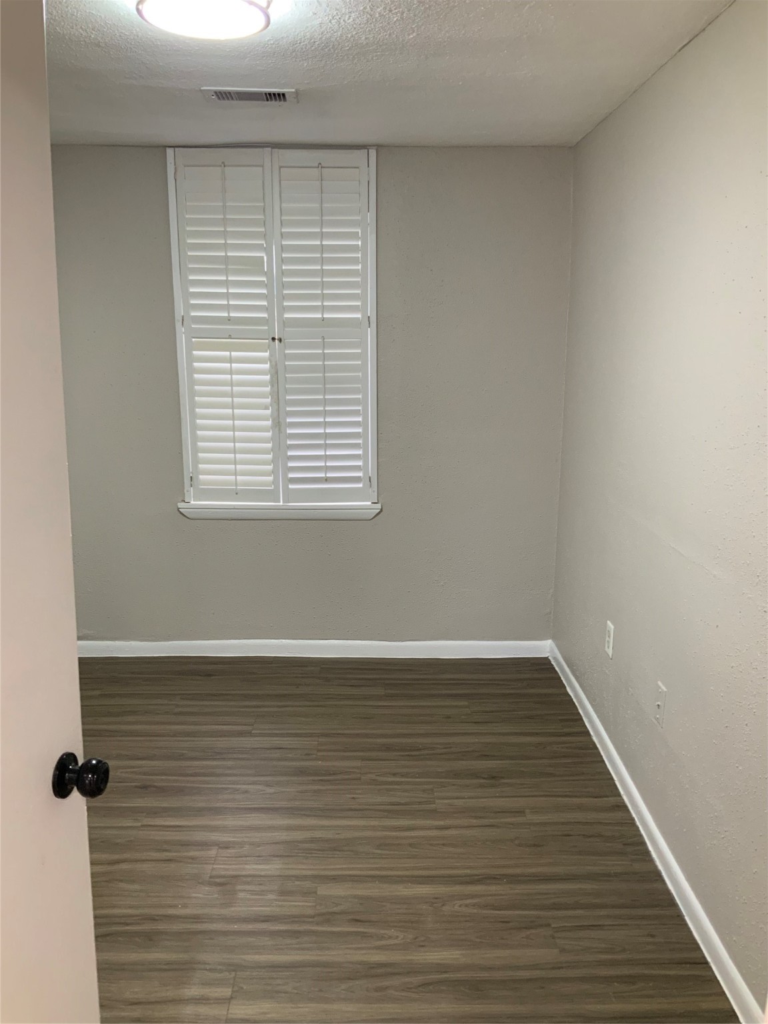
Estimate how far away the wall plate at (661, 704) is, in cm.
256.1
